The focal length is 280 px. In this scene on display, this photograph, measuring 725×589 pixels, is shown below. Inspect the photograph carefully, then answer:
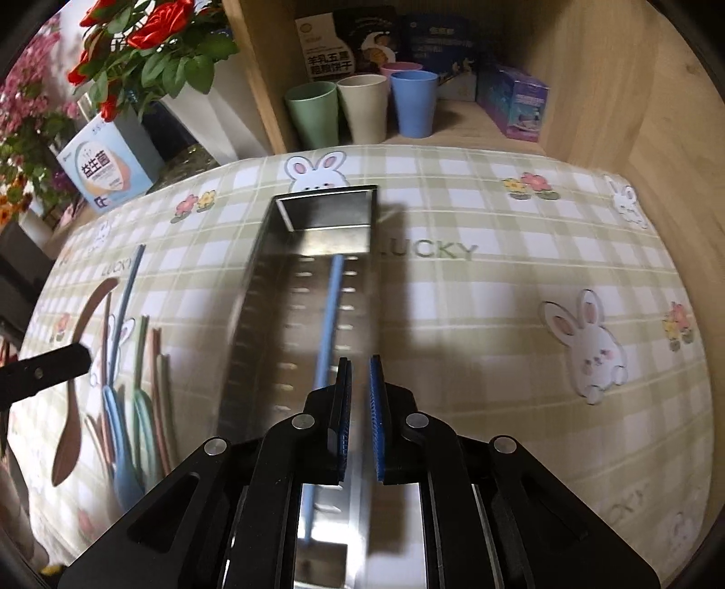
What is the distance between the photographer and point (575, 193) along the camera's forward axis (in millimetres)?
256

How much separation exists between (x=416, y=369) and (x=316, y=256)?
0.129 m

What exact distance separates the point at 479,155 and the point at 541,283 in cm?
20.2

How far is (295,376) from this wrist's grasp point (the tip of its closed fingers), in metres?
0.077

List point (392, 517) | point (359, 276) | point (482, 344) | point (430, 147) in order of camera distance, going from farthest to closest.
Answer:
point (430, 147)
point (359, 276)
point (482, 344)
point (392, 517)

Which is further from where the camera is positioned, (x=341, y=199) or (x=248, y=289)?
(x=341, y=199)

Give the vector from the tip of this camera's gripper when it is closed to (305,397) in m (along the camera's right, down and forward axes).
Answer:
(-0.037, 0.029, 0.052)

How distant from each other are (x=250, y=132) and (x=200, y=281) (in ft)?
0.782

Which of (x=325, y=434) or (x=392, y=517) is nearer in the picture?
(x=325, y=434)

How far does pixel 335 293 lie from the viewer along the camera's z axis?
215 millimetres

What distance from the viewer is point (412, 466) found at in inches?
2.60

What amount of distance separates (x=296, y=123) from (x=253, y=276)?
264 mm

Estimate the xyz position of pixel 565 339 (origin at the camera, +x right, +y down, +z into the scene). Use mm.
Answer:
(162, 30, 173)

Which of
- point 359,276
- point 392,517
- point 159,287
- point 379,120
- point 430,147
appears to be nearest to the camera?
point 392,517

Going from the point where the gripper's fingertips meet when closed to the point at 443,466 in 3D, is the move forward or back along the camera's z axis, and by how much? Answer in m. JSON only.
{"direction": "back", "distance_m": 0.070}

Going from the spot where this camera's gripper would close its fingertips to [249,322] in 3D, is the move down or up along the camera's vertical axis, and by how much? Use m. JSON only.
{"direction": "up", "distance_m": 0.022}

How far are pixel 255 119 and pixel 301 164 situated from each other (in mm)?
119

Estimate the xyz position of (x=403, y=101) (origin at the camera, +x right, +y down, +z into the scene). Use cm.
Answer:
(6.7, -28.8, 32.6)

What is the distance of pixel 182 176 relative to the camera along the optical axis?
452mm

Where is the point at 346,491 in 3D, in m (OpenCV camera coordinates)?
(-0.007, 0.118, 0.145)

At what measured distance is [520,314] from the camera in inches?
7.47

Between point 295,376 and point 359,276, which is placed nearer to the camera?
point 295,376

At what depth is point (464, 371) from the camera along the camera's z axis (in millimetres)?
174

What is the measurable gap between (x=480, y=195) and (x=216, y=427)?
12.22 inches

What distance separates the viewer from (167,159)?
49.7 cm

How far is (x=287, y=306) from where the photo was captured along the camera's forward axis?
22.1 cm

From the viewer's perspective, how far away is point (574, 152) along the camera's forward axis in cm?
27.1
